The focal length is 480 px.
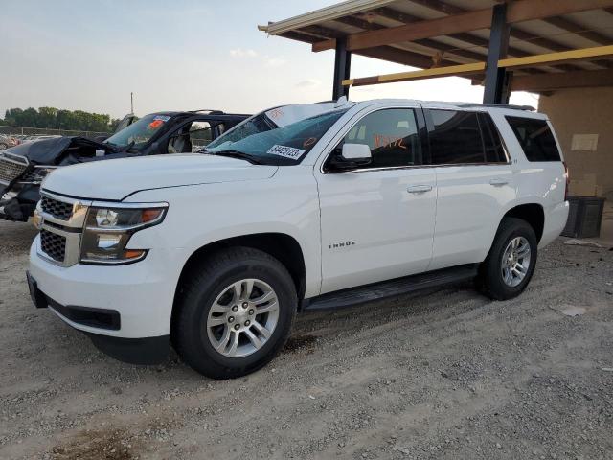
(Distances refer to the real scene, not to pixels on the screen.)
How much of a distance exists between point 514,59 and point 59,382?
8706 mm

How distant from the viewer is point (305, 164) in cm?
334

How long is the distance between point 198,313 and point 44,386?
3.76ft

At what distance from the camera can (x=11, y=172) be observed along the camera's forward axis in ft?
21.0

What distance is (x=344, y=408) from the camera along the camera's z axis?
113 inches

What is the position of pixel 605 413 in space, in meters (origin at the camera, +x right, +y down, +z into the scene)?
(1.81, 1.11, 2.88)

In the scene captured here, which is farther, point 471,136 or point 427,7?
point 427,7

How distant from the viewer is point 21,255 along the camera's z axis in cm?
605

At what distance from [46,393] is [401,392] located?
2.24m

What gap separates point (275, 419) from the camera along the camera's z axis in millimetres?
2756

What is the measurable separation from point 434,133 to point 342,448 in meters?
2.71

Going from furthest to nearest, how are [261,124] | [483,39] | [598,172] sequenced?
[598,172] > [483,39] > [261,124]

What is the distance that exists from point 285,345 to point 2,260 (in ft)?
13.7

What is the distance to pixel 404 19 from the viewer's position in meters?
9.78

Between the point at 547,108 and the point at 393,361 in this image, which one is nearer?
the point at 393,361

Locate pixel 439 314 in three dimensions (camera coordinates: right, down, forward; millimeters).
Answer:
(1250, 799, 4480)

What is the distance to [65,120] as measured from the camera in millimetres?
70812

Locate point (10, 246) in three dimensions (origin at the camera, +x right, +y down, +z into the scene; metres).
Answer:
(-4.04, 0.23, 6.48)

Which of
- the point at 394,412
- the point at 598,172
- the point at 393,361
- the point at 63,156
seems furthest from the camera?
the point at 598,172

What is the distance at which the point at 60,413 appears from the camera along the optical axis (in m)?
2.76

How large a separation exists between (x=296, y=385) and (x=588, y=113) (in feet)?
53.4

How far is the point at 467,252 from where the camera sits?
4.38 metres
